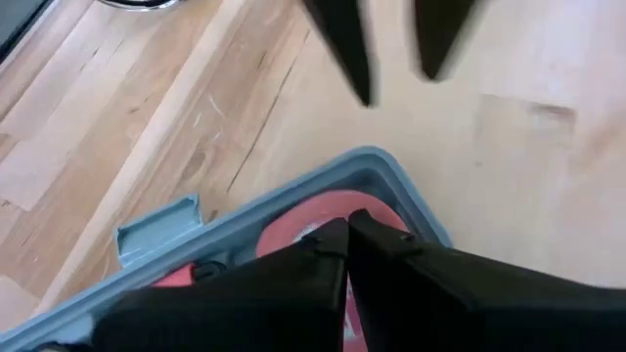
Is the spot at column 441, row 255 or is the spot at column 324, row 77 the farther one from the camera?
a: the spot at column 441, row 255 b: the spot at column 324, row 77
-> b
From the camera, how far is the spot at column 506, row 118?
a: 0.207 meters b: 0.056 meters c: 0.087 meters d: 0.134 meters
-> d
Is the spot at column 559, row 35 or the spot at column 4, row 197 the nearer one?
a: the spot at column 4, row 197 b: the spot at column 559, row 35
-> b
